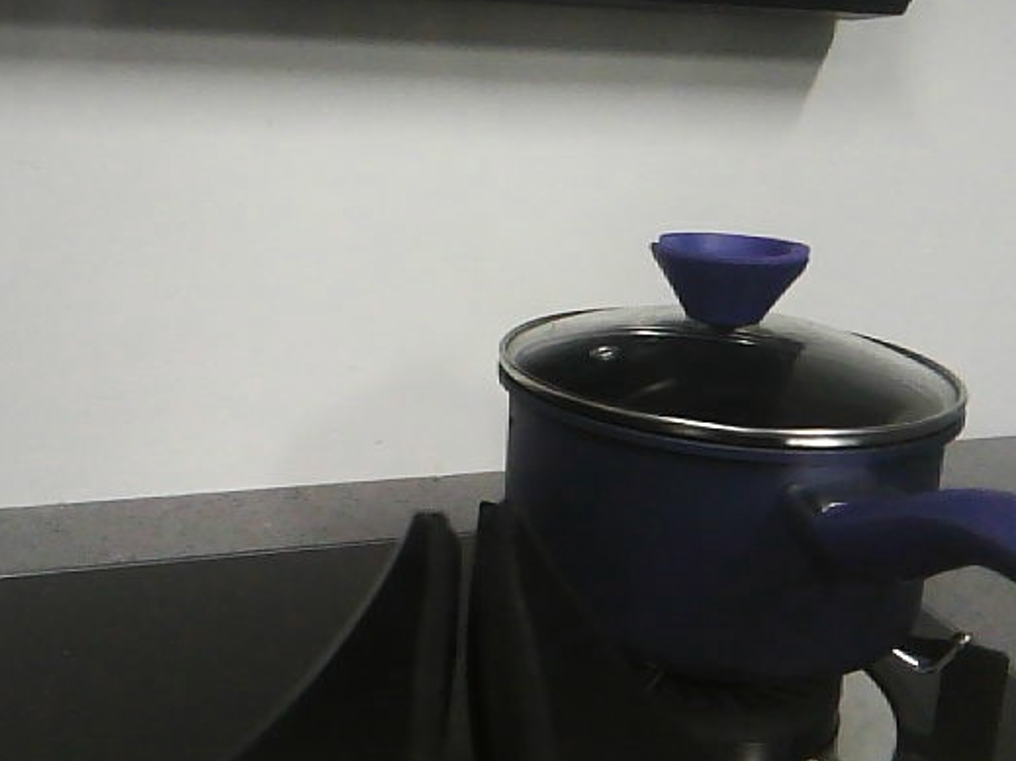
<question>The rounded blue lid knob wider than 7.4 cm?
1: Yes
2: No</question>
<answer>2</answer>
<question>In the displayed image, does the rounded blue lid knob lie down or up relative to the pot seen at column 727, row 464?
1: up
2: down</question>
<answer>1</answer>
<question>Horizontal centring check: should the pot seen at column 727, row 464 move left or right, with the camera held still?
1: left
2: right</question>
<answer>1</answer>
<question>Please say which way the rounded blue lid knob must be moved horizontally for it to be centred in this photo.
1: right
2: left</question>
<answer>2</answer>
